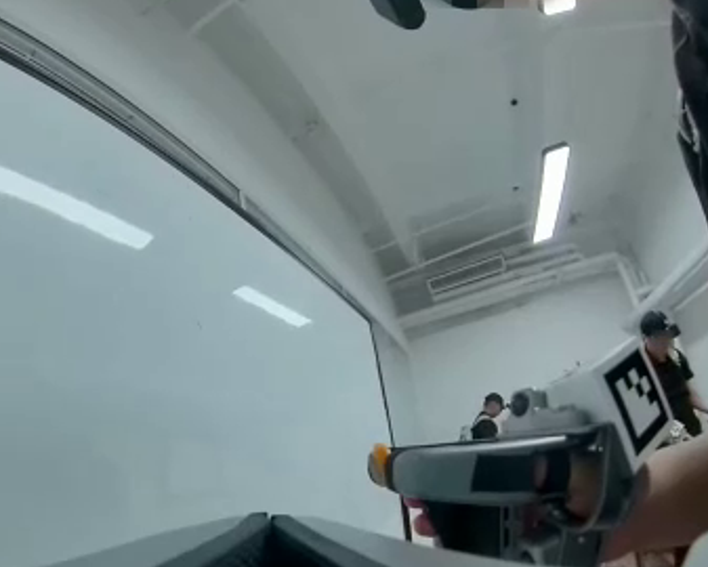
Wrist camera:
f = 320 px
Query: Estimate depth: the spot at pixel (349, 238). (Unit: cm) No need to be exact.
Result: 302 cm
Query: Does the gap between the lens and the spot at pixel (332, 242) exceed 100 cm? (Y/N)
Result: Y
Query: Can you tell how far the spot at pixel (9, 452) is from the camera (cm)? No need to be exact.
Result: 11 cm
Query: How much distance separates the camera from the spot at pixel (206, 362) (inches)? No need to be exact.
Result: 14 in
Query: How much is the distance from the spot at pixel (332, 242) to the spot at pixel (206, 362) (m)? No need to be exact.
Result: 2.16 m
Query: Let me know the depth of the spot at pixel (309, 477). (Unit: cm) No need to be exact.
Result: 46 cm
